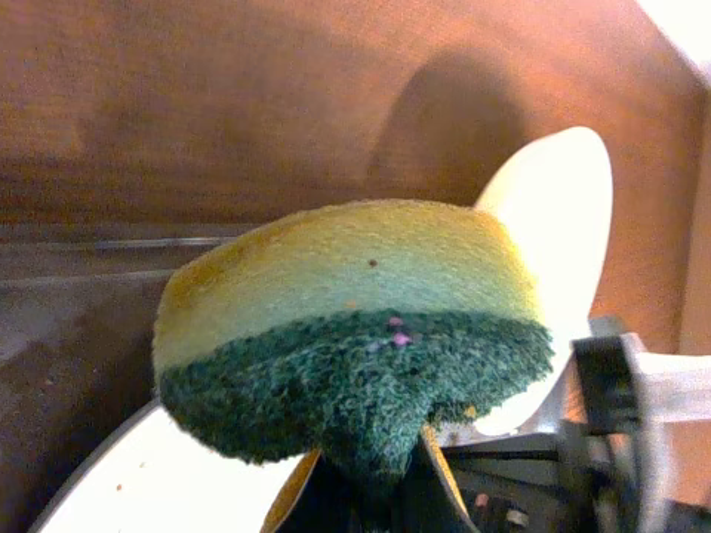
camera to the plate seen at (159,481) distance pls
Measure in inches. Close to 5.9 inches.
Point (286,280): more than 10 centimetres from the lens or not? no
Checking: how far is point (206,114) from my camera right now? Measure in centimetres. I'd estimate 15.1 centimetres.
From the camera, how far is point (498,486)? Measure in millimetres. Approximately 211 millimetres.
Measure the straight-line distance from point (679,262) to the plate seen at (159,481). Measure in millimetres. It's about 787 millimetres.
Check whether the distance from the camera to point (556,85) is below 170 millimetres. no
